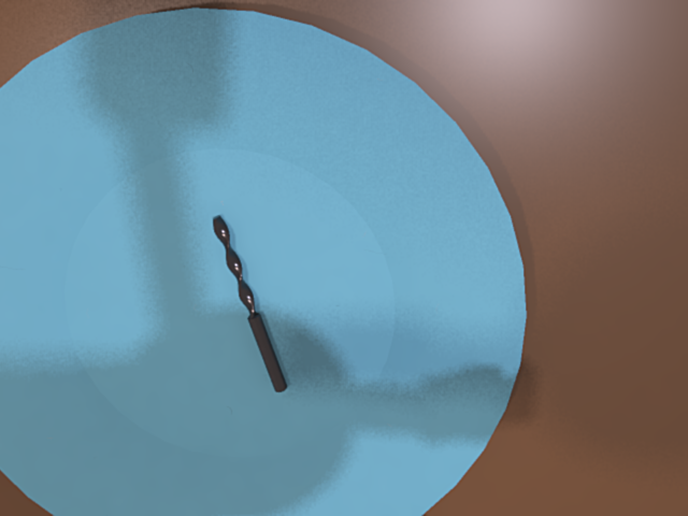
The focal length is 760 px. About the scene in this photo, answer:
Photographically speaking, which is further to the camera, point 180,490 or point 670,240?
point 180,490

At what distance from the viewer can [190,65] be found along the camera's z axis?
233mm

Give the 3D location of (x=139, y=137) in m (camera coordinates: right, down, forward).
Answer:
(-0.065, -0.039, 0.244)

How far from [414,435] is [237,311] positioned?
0.252 feet

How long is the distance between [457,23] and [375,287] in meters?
0.09

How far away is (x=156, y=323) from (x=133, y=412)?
0.04m

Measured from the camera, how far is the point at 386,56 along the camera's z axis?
241 mm

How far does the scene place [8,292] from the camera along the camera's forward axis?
0.26 metres

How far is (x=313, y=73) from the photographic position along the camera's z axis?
9.11 inches

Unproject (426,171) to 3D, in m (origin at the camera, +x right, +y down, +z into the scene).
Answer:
(0.026, -0.027, 0.240)

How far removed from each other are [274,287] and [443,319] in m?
0.06

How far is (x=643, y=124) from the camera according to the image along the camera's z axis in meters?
0.24

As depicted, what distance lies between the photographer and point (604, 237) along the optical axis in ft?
0.84

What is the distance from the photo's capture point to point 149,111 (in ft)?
0.79

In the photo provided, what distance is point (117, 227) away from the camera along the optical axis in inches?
10.13
